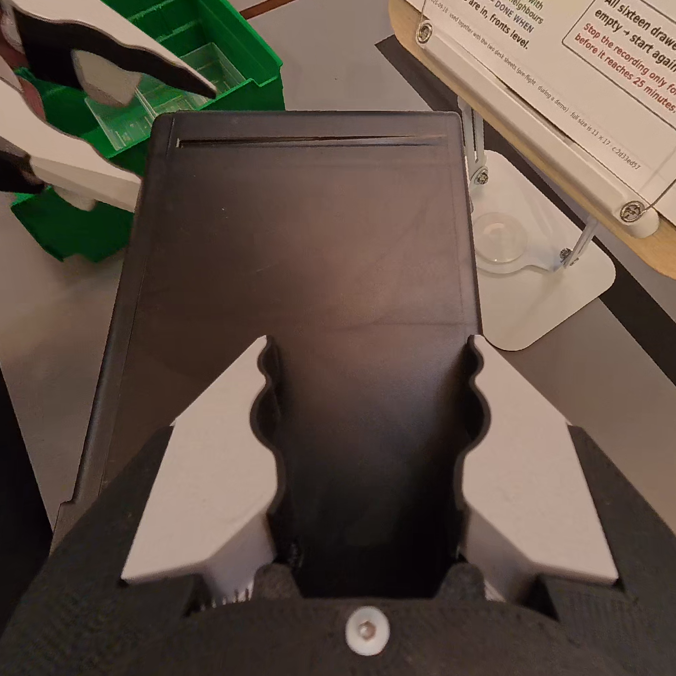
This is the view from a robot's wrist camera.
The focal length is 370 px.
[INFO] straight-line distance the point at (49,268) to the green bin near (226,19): 33.6 centimeters
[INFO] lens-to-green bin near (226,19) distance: 45.3 centimeters
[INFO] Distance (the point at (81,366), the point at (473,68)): 43.7 centimeters
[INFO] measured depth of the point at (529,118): 23.9 centimeters
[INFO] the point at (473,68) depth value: 25.7 centimeters
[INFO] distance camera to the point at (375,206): 17.9 centimeters
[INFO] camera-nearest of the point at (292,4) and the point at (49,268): The point at (49,268)
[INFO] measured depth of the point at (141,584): 5.8 centimeters
